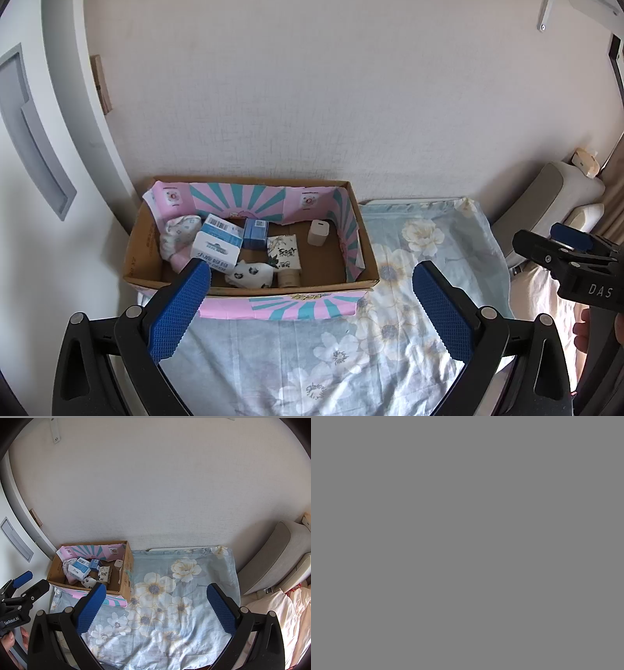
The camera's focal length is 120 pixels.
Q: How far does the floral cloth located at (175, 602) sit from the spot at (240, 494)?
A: 36.2 cm
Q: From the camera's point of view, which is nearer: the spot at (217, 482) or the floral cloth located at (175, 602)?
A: the spot at (217, 482)
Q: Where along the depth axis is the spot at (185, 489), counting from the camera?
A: 24.1 cm
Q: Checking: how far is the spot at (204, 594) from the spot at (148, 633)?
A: 20.7 cm
